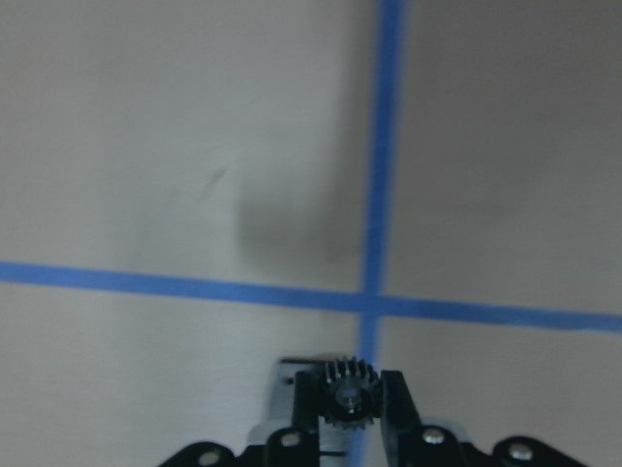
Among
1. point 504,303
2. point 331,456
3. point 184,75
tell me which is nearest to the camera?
point 331,456

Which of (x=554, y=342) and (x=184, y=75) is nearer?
(x=184, y=75)

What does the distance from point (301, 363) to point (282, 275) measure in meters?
0.05

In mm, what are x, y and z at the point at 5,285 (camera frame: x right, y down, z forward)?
(-147, 25, 219)

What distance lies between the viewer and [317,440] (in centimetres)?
11.3

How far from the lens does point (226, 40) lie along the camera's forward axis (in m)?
0.19

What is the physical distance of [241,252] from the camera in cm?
21.3

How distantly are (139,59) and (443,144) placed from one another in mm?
135

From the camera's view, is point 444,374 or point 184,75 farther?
point 444,374

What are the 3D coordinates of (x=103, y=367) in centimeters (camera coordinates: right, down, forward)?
(-10.5, 6.7, 23.0)

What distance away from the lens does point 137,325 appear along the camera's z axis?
224mm

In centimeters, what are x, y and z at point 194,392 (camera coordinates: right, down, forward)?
(-6.0, 8.1, 23.3)

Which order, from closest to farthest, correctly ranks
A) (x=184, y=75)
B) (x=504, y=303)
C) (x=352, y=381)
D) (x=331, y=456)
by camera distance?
1. (x=331, y=456)
2. (x=352, y=381)
3. (x=184, y=75)
4. (x=504, y=303)

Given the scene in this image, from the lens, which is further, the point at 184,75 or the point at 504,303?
the point at 504,303

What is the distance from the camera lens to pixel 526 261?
8.35 inches

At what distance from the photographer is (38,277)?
218 mm

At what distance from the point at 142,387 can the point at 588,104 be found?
247 millimetres

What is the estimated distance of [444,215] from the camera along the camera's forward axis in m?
0.21

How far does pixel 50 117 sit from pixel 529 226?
21.9 centimetres

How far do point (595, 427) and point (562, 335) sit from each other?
58 mm

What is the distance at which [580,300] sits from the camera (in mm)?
217

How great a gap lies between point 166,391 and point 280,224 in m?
0.11

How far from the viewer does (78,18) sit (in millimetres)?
189
